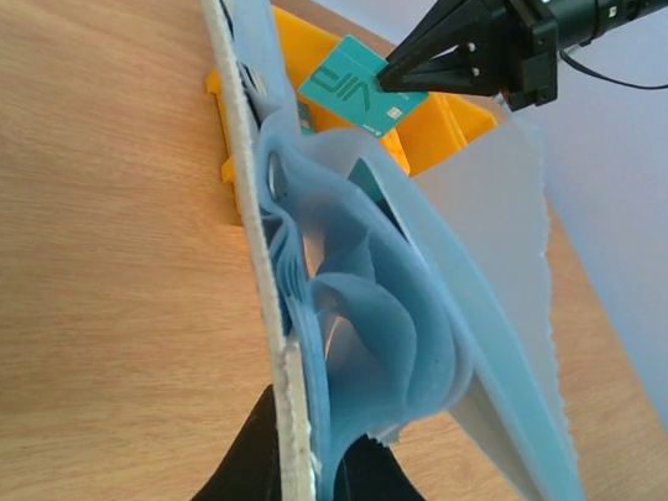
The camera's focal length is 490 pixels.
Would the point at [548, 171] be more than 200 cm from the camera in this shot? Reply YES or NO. NO
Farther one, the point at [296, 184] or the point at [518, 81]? point at [518, 81]
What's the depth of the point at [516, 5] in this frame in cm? 28.7
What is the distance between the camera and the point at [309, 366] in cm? 6.5
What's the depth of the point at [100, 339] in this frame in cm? 25.4
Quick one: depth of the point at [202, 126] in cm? 37.7
